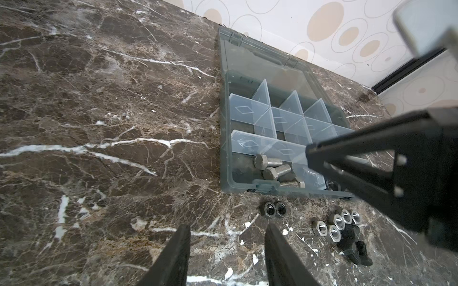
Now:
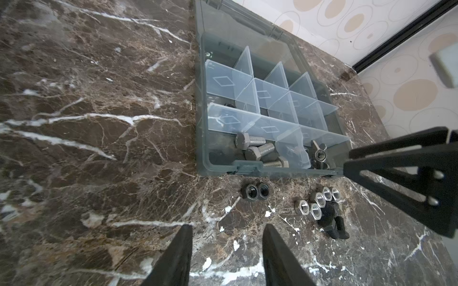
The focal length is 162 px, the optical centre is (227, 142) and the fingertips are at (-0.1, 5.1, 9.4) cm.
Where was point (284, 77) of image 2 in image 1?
[299, 104]
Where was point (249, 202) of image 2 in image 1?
[267, 219]
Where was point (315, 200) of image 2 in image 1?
[334, 222]
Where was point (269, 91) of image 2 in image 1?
[285, 117]
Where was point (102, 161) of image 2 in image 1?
[147, 176]
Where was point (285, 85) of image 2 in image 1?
[300, 111]
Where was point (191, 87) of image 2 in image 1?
[216, 115]
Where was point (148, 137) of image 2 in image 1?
[181, 158]
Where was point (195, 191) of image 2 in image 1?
[218, 206]
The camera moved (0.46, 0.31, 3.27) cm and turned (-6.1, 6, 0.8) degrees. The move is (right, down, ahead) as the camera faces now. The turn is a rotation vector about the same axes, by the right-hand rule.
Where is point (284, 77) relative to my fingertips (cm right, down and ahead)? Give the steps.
Same point in image 1: (299, 104)
Lens distortion: small
Without the rotation = (299, 104) rotated by (6.1, -6, -0.8) degrees = (281, 86)
Disparity in y = 86 - 77 = 9 px, too small to triangulate
Depth by eye ≈ 28.3 cm
Right of the camera ≈ 10.0 cm
Down from the camera ≈ -10.7 cm
Offset = (right, down, depth) - fingertips = (10.0, -10.7, 28.3) - (-0.1, 5.1, 9.4) = (10.1, -15.8, 18.9) cm
If I closed now, would that point be between the fingertips? no
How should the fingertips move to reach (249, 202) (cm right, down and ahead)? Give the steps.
Same point in image 1: (267, 219)
Lens distortion: small
Without the rotation = (267, 219) rotated by (6.1, -6, -0.8) degrees = (249, 197)
Disparity in y = 197 - 202 = -5 px, too small to triangulate
Depth by eye ≈ 22.6 cm
Right of the camera ≈ 3.0 cm
Down from the camera ≈ 7.9 cm
Offset = (right, down, depth) - fingertips = (3.0, 7.9, 22.6) - (-0.1, 5.1, 9.4) = (3.1, 2.8, 13.2) cm
If I closed now, would that point be between the fingertips? no
